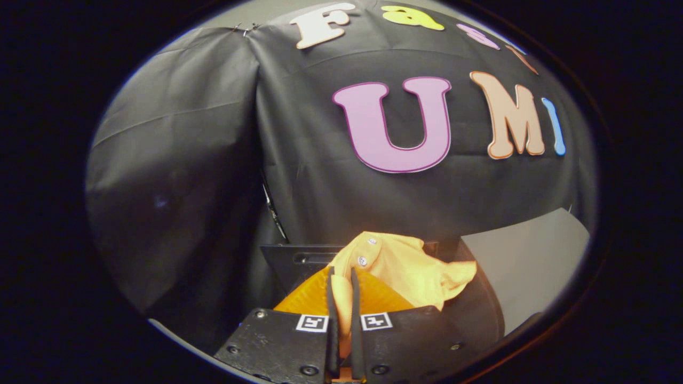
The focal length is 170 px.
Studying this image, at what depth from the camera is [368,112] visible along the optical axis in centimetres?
40.5

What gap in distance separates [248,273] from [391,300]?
0.470 m

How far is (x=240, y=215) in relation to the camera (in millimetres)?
397

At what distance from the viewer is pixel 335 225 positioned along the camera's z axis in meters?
0.545

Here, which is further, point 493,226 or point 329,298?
point 493,226

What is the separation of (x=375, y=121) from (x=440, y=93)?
0.663 ft

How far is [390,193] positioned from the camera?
1.593 ft

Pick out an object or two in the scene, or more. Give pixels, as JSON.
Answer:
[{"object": "thin cable", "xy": [272, 210]}, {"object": "yellow-orange garment", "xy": [411, 266]}]

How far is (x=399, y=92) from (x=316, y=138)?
280mm

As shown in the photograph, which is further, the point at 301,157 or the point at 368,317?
the point at 301,157

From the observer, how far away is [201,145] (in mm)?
256

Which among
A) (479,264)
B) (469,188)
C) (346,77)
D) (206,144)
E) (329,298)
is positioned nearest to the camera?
(329,298)

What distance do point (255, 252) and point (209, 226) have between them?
0.576ft

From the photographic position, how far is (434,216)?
47.5 centimetres

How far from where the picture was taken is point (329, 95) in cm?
41.0

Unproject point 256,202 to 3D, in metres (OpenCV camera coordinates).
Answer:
(-0.255, 0.013, 0.456)

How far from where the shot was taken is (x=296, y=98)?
0.421 meters

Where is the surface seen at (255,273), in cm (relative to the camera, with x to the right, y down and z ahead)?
(-26.2, 25.0, 41.5)
